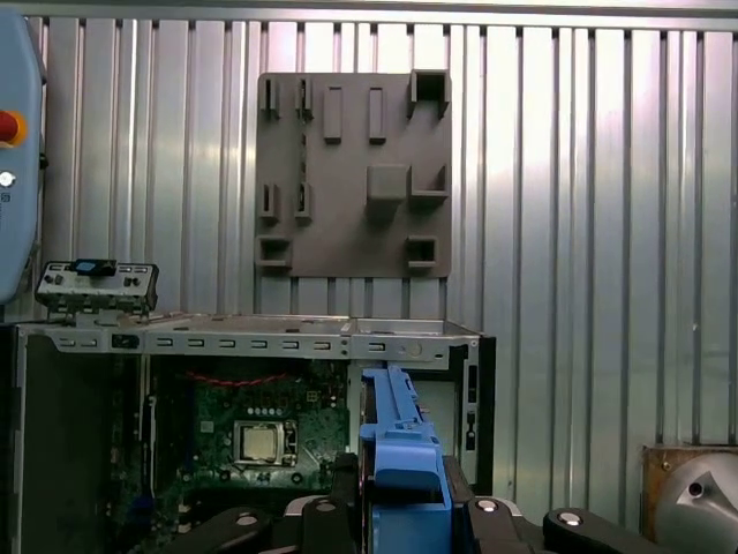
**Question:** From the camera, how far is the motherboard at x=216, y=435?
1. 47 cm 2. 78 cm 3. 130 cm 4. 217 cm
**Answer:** 1. 47 cm

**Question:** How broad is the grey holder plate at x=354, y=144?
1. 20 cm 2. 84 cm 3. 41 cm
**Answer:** 1. 20 cm

